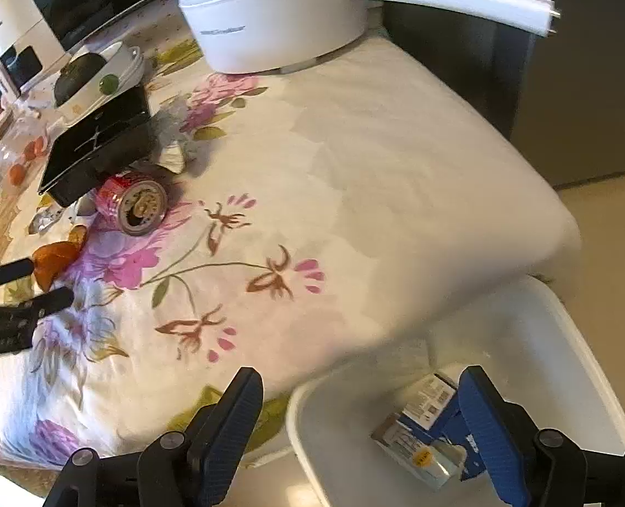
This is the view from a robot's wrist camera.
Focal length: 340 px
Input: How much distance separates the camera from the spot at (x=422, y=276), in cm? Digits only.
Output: 19
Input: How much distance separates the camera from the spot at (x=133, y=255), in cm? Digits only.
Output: 26
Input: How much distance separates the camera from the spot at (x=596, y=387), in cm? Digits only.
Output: 17
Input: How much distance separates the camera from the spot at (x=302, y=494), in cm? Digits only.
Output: 40
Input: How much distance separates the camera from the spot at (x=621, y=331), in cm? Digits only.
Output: 37
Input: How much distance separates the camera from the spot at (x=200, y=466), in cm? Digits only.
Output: 6
